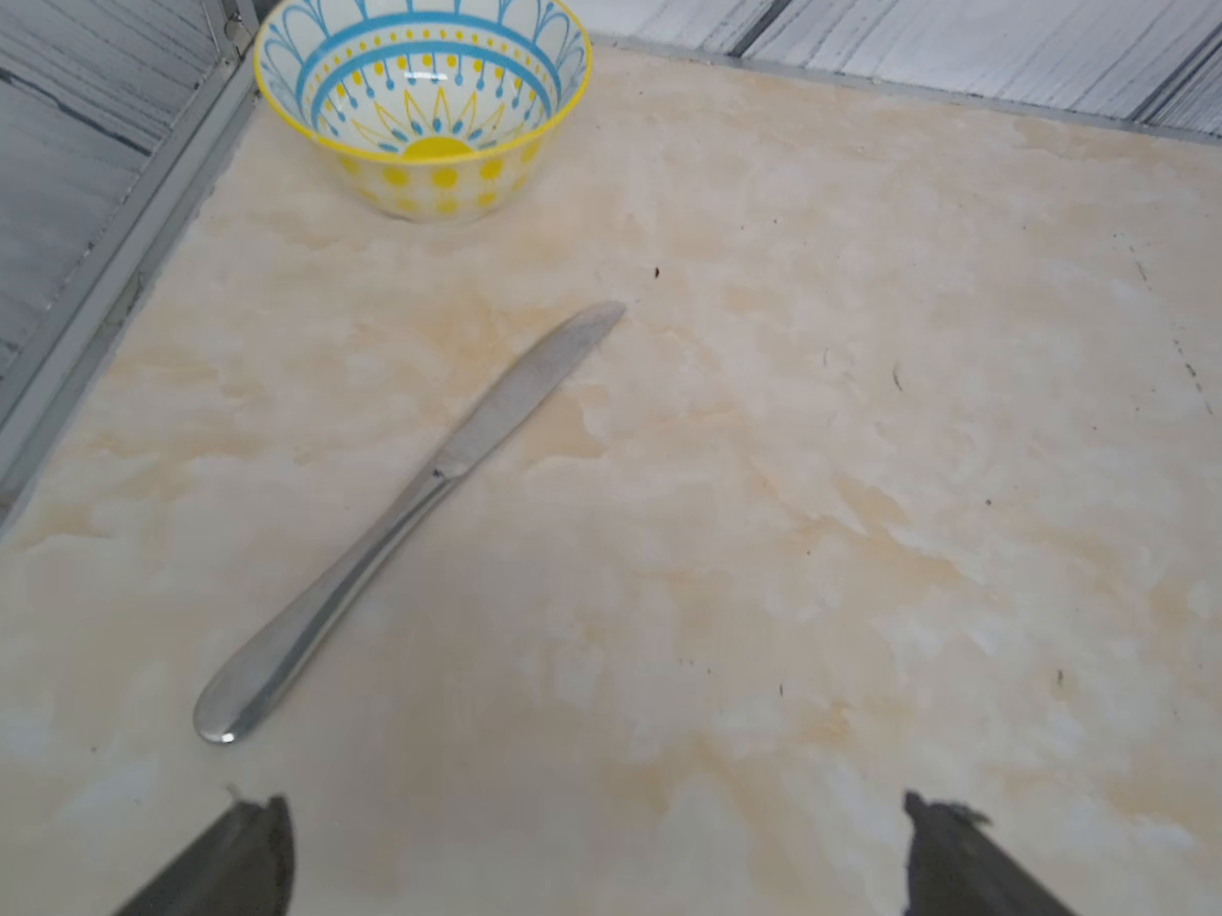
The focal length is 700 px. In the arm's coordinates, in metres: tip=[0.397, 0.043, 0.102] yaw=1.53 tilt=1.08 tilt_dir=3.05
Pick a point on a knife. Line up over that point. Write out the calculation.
Knife: at (268, 661)
Going straight down, the gripper lands at: (535, 879)
Error right in the picture ~ -0.073 m
Error up in the picture ~ 0.046 m
Picture right, in the arm's axes = (cos(yaw), sin(yaw)) = (cos(1.53), sin(1.53)) = (0.041, 0.999)
Picture up, in the arm's axes = (-sin(yaw), cos(yaw)) = (-0.999, 0.041)
Move = error right * picture right + error up * picture up = -0.073 * (0.041, 0.999) + 0.046 * (-0.999, 0.041) = (-0.049, -0.071) m
Goal = tip + move = (0.397, 0.043) + (-0.049, -0.071) = (0.348, -0.028) m
Distance to move = sqrt((-0.049)**2 + (-0.071)**2) = 0.086 m
Lined up already (within 0.02 m)? 0.086 >= 0.02, so no
